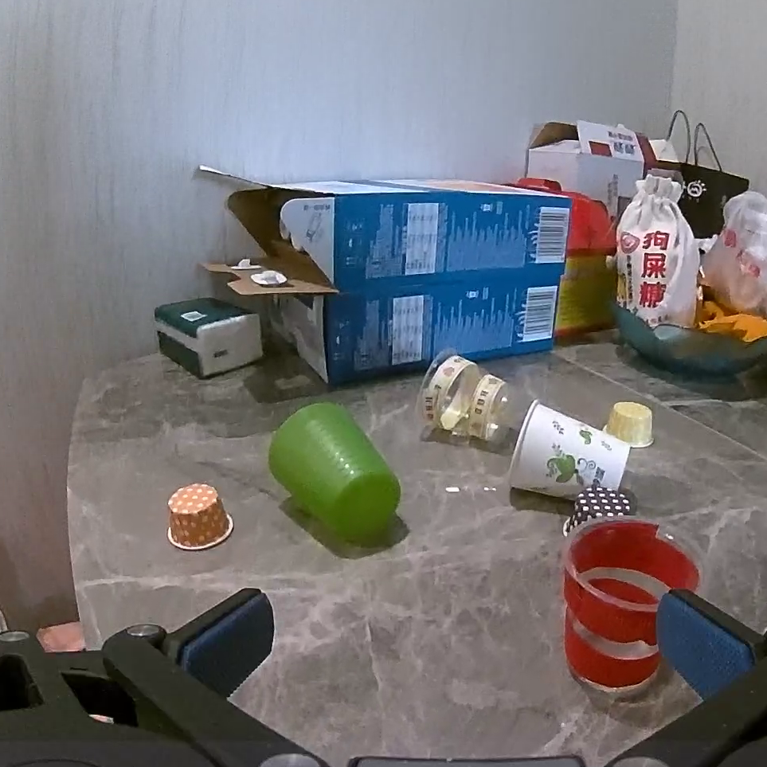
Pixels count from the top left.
Input: The green cup located at (324, 459) doesn't move. Which way, right or left, does the paper cup located at (563, 455) need to travel in the image to reach it?
Output: left
Input: Is the 83 millimetres finger gap wide enough to fit the green cup located at (324, 459)? True or false?
Output: true
Input: Can you tell me if the paper cup located at (563, 455) is too wide for a gripper that opens to 200 millimetres? True or false?
Output: false
